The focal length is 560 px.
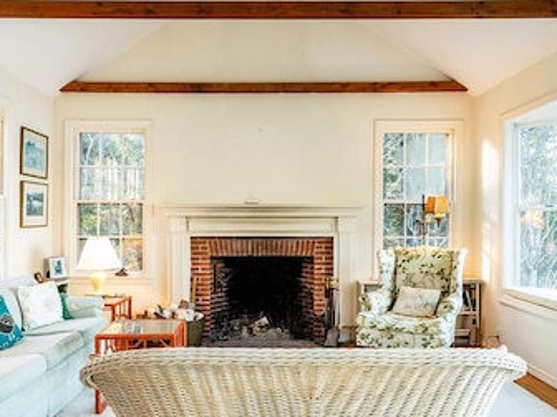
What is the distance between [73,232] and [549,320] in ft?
14.6

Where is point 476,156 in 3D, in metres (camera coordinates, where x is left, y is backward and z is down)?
(-2.02, -5.73, -0.53)

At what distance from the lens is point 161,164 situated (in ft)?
18.6

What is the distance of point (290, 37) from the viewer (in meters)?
5.64

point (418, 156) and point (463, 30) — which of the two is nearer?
point (463, 30)

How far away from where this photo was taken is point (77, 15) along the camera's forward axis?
146 inches

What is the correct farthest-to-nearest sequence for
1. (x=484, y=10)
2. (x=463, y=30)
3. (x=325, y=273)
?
(x=325, y=273), (x=463, y=30), (x=484, y=10)

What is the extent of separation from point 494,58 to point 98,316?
159 inches

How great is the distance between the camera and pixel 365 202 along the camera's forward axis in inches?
226

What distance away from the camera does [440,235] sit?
581cm

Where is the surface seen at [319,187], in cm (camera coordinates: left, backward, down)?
(-41, -572, -21)

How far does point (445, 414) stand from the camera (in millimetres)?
1786

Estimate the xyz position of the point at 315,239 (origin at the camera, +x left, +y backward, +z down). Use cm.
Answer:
(-38, -567, 32)

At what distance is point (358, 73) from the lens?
18.7ft

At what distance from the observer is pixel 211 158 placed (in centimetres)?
570

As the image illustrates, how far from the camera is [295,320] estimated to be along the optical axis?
19.3ft

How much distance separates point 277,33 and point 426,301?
2.99 metres

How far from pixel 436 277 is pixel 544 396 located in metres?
1.28

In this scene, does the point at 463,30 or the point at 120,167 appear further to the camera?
the point at 120,167

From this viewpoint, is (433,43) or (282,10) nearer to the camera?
(282,10)

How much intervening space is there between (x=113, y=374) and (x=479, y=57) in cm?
441

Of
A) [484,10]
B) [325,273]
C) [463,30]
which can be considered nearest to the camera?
[484,10]

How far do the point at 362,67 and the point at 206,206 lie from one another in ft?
6.92
